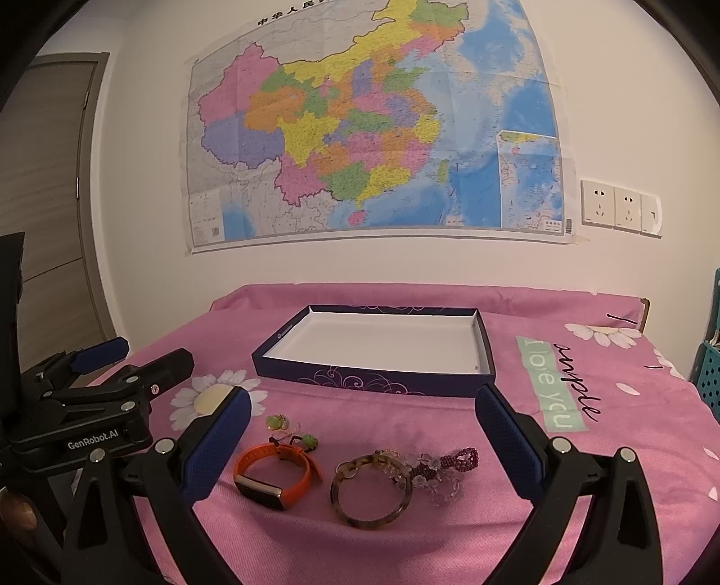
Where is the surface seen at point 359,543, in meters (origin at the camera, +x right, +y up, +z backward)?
(-0.001, -0.159, -0.139)

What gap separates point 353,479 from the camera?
0.196m

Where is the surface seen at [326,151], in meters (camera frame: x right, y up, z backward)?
(-0.070, 0.322, -0.486)

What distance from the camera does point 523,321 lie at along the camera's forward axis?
1.340ft

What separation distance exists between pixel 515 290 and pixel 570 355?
194 millimetres

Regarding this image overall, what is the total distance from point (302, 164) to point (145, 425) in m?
0.558

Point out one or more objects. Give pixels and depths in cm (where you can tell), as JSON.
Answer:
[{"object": "door", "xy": [49, 189]}, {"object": "orange wristband watch", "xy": [274, 474], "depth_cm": 20.1}, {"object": "brown bangle", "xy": [371, 492]}]

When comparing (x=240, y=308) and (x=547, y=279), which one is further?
(x=240, y=308)

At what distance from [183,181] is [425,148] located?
2.158 ft

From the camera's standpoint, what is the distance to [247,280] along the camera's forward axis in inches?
25.78

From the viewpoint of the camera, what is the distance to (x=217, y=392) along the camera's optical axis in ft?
1.021

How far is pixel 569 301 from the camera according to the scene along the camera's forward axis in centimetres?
43.2

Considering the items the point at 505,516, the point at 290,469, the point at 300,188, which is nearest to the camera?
the point at 505,516

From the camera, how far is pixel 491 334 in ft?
1.283

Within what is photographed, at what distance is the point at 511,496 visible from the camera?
0.154m

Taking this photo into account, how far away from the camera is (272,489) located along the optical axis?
0.163 meters

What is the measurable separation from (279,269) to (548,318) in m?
0.587

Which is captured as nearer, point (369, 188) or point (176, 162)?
point (369, 188)
